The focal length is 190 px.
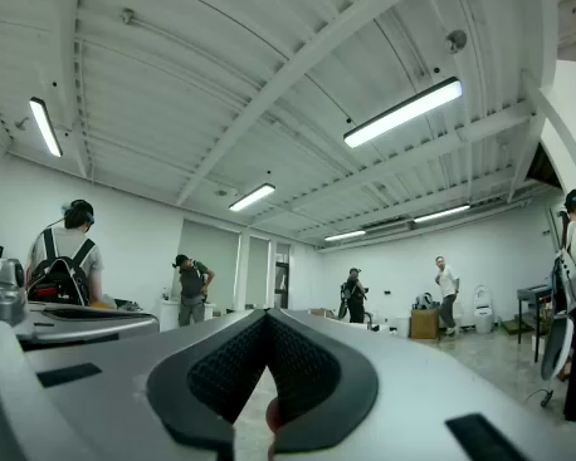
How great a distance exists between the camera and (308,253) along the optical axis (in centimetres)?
619.3

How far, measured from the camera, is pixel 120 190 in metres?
2.868

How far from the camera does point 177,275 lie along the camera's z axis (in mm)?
3478

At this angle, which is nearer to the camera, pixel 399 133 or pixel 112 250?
pixel 399 133

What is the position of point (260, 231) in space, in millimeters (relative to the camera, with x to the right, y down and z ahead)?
(-759, 40, 5286)

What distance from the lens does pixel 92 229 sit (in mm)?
2426

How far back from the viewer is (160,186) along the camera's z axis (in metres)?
3.157

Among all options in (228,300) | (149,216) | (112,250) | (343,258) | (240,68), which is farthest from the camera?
(343,258)

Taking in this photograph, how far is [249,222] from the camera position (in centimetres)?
473.5

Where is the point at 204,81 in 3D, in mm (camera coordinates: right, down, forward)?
(-748, -1389, 1343)

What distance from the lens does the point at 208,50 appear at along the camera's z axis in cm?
108.3

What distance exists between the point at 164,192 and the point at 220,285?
8.088ft

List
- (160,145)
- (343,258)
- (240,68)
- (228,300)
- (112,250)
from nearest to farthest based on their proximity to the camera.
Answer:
1. (240,68)
2. (160,145)
3. (112,250)
4. (228,300)
5. (343,258)

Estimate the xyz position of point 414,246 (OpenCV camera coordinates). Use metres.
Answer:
(3.341, 0.463, 4.606)

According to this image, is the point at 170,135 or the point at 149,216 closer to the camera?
the point at 170,135

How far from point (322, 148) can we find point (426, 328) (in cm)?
451.4

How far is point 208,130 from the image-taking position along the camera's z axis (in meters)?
1.952

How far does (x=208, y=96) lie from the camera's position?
59.71 inches

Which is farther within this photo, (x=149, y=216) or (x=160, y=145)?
(x=149, y=216)

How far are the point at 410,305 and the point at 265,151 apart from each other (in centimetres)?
508.1

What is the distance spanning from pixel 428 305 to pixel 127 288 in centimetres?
634.1

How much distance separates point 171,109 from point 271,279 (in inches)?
182.11

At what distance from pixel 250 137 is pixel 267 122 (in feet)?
1.130
